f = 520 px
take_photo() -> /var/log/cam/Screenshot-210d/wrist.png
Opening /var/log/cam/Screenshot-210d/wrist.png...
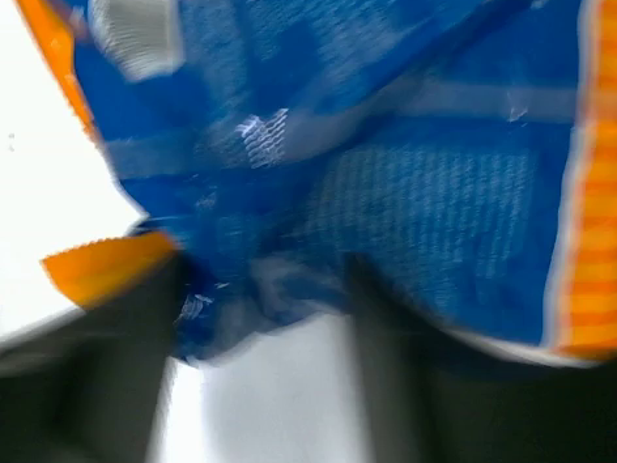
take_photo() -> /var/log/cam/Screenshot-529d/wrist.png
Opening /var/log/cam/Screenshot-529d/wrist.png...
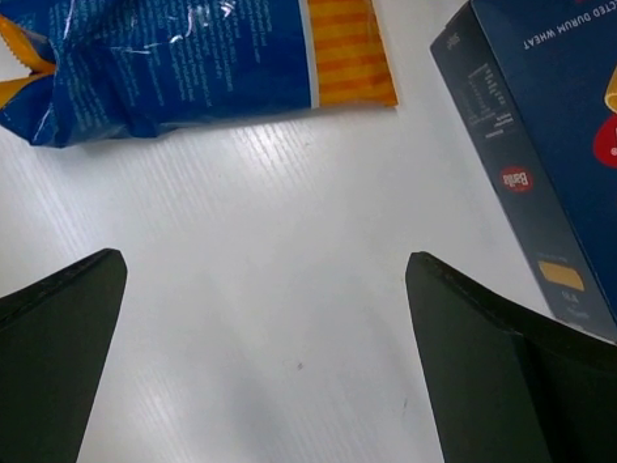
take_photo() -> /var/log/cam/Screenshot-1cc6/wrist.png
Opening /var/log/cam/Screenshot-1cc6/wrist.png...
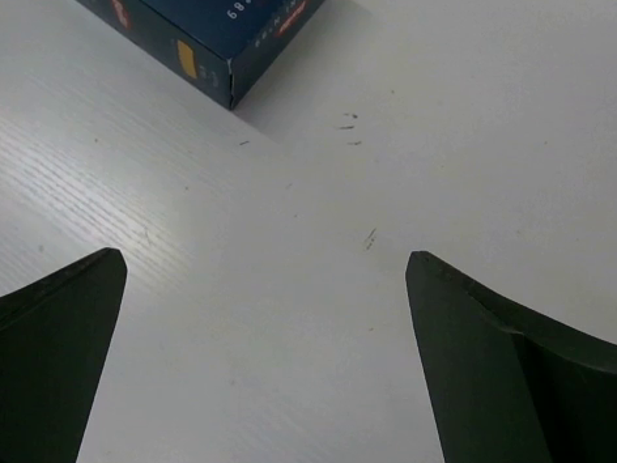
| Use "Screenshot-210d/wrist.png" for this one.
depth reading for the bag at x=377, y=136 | 177 mm |
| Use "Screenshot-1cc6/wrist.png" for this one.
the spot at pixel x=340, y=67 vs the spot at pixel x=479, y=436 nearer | the spot at pixel x=479, y=436 |
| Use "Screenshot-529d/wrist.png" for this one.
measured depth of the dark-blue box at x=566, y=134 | 258 mm |
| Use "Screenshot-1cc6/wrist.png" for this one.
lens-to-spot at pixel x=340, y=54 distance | 405 mm |
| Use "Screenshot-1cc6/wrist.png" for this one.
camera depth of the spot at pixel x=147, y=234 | 356 mm |
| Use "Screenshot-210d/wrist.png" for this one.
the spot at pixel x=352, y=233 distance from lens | 181 mm |
